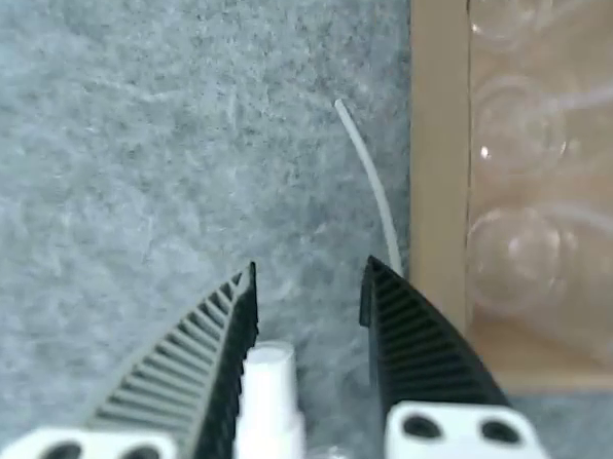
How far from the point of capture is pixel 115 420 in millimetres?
81

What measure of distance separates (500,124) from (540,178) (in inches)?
1.00

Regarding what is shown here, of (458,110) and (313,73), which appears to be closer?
(458,110)

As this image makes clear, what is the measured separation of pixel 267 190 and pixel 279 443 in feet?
0.282

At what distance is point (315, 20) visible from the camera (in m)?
0.177

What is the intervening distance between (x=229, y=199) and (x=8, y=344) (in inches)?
3.51

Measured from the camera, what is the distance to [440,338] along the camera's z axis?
0.101 m

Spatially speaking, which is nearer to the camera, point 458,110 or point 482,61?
point 458,110

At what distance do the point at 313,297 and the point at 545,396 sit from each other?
95 mm

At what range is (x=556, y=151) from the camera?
0.178m

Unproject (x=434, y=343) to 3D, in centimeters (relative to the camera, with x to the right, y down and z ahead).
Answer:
(2.7, 2.4, 10.0)

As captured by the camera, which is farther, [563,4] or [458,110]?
[563,4]

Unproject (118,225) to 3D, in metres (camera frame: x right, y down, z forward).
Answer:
(-0.066, -0.001, 0.164)

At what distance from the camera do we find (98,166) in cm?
16.5

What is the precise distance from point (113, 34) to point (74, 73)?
0.066 ft

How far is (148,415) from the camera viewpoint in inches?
3.21

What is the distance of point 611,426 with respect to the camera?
17.6 centimetres

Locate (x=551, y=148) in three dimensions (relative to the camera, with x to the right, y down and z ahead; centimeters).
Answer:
(9.4, -3.1, 17.8)

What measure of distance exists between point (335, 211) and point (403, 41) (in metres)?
0.071

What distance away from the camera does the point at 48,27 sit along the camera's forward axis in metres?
0.170

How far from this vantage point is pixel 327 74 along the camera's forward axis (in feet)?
0.575
